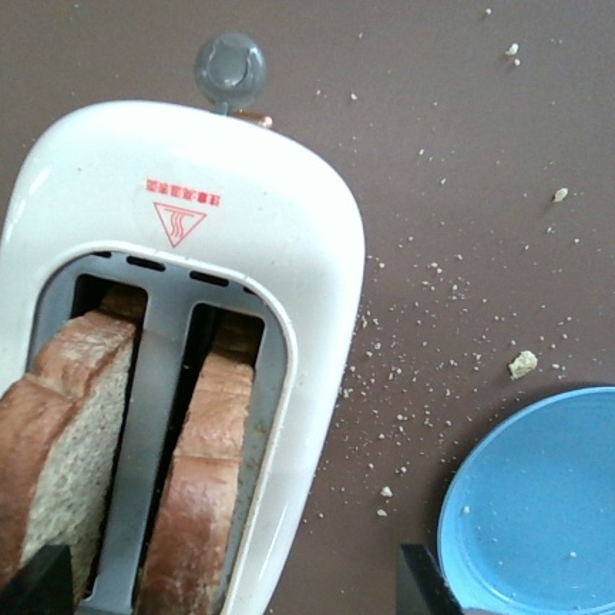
For someone facing the lens head-on, which arm, left or right, would have to reach across their body to touch the red warning triangle?

left

Where should a text box go to avoid covering the red warning triangle, left or right?

right

Viewed in portrait after a clockwise quarter-turn, does the blue plate at <581, 520> lie toward the top or bottom?

bottom

